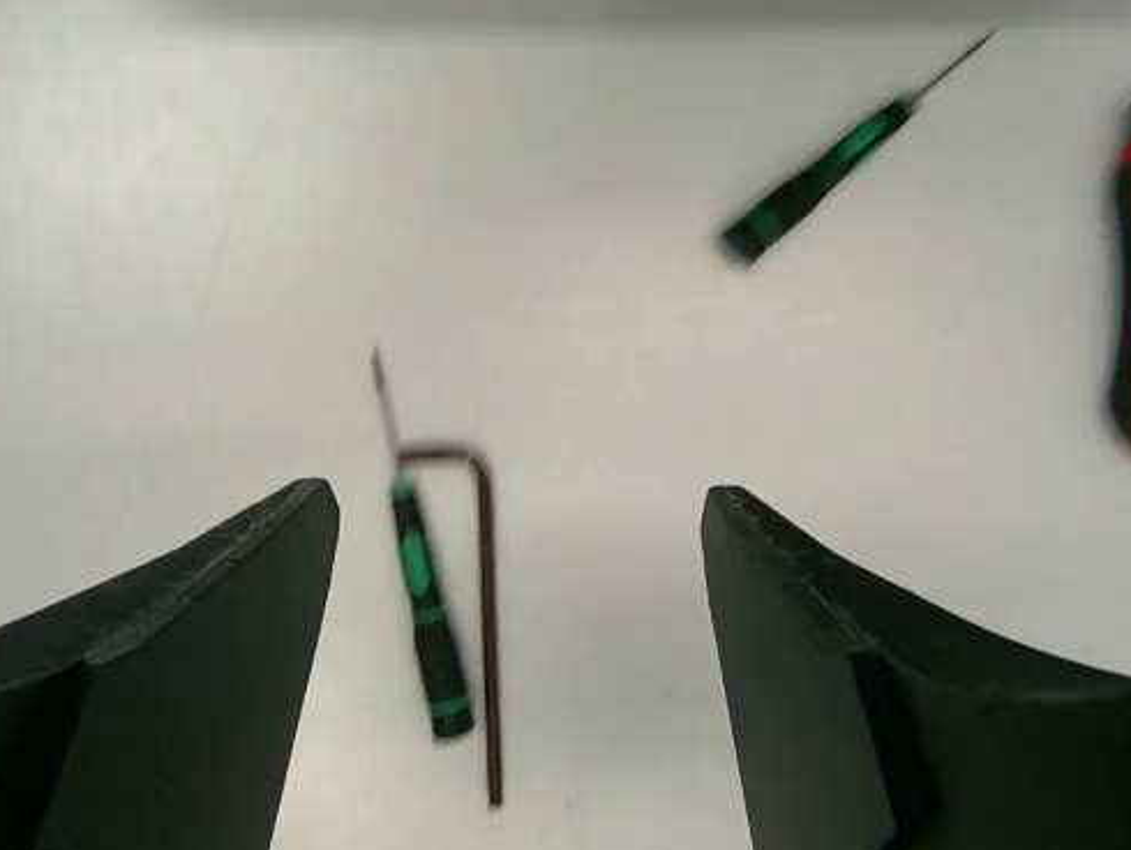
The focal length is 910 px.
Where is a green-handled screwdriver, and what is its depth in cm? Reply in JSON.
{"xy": [439, 661], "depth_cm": 33.4}
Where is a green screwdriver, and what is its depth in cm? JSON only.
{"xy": [799, 197], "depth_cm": 34.7}
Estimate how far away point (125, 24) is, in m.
0.31
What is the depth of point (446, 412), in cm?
34.0
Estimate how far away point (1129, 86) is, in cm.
38.4
